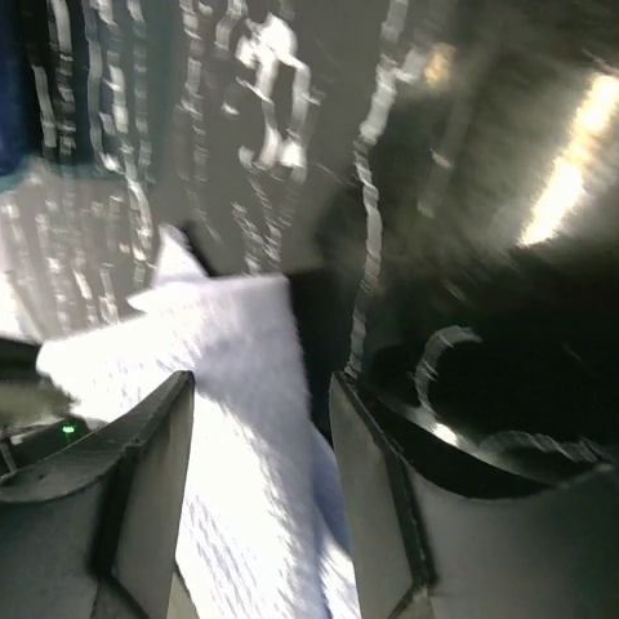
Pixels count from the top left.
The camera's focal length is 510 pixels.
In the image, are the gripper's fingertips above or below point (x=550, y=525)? above
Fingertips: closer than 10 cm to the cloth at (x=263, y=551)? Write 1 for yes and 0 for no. 1
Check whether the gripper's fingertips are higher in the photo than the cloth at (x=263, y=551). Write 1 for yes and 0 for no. 1
